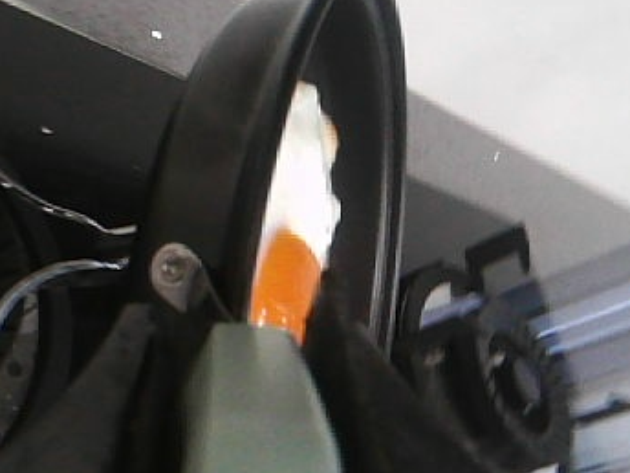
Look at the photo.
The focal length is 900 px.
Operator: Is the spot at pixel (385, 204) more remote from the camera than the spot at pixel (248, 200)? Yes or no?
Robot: Yes
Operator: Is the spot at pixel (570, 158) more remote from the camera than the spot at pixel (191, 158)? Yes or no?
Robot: Yes
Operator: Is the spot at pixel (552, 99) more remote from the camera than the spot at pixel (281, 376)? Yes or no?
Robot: Yes
